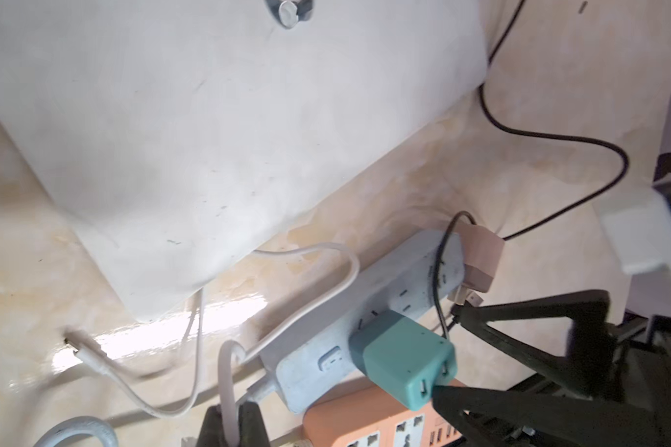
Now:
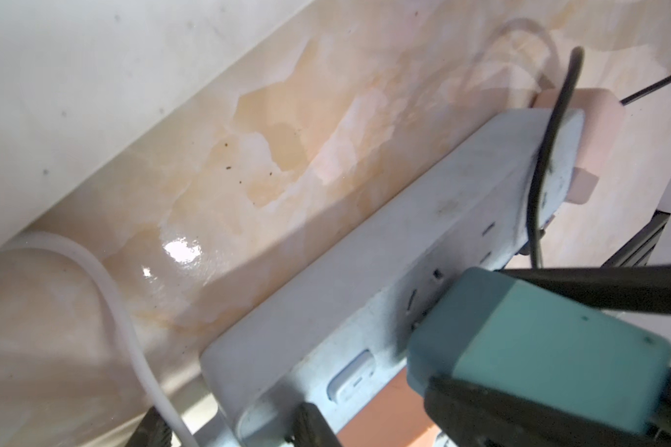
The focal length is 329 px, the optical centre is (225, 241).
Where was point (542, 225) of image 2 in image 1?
[449, 298]
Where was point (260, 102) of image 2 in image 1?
[296, 232]
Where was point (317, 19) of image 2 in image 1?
[319, 202]
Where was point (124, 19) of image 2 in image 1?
[259, 216]
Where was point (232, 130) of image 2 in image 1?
[284, 242]
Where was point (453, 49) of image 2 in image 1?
[389, 208]
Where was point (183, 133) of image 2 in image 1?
[267, 243]
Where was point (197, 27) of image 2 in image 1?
[278, 216]
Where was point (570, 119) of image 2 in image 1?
[453, 244]
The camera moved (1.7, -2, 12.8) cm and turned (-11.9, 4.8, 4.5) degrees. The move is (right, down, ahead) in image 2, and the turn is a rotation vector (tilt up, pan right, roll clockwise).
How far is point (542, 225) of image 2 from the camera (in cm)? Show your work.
Same point in image 1: (449, 298)
Lens distortion: small
With the camera's turn undone = (449, 298) rotated by (11.9, -4.8, -4.5) degrees = (410, 212)
Disparity in x = 410 - 542 = -132 px
Pixels from centre = 410 - 225 = 185 px
Depth = (focal length * move right - pixels from centre * move ahead) / disparity = (329 * 1.7 - 185 * 12.8) / (-132) = (559.3 - 2368) / (-132) = -1808.7 / (-132) = 13.7 cm
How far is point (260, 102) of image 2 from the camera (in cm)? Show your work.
Same point in image 1: (296, 232)
Lens distortion: small, but non-square pixels can throw off triangulation
Depth ≈ 8.4 cm
